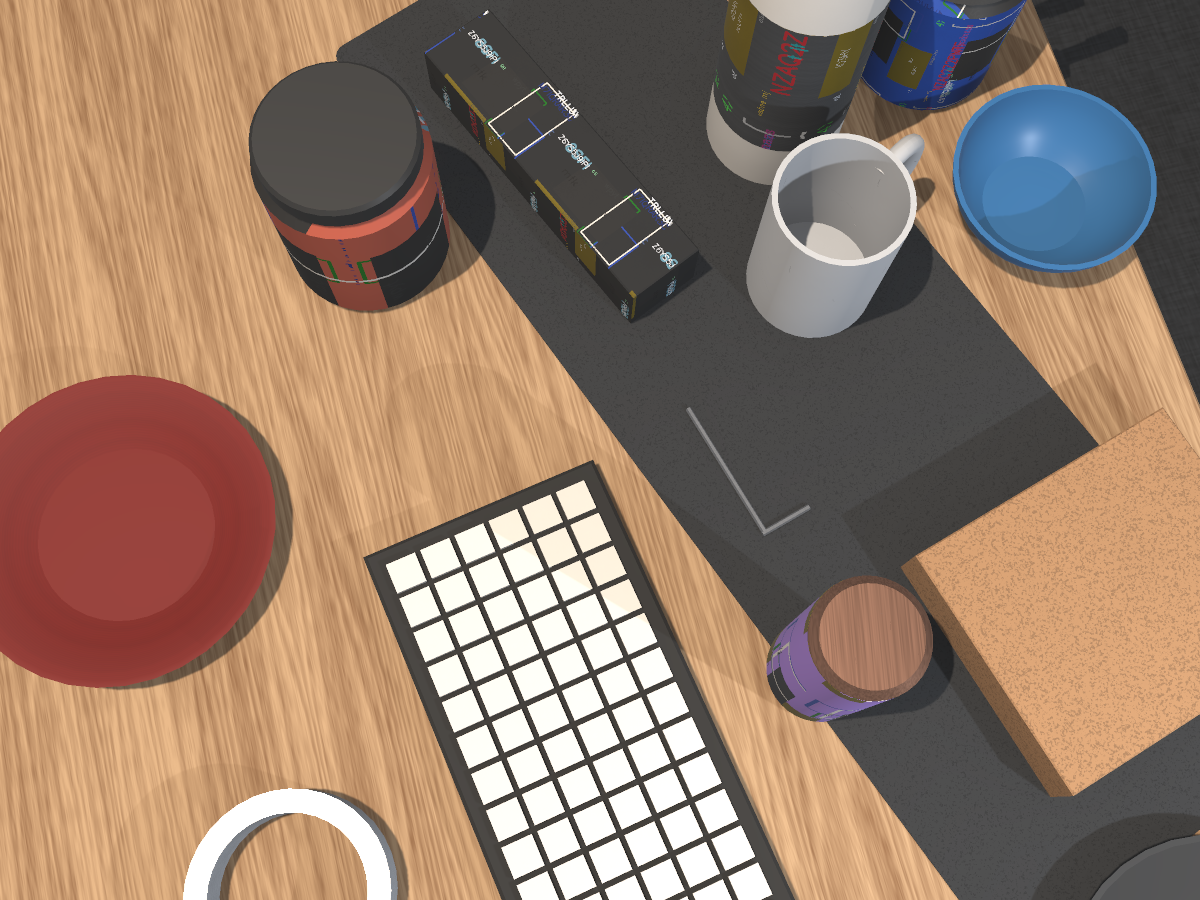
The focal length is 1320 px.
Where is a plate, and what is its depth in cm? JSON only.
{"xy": [127, 530], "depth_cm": 69.3}
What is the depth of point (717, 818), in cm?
64.7
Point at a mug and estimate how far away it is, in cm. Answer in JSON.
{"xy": [835, 220], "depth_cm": 73.7}
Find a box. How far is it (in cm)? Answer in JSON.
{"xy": [561, 165], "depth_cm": 71.4}
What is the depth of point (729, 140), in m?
0.732
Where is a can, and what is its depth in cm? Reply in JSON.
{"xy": [850, 650], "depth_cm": 55.2}
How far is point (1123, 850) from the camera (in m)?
0.662
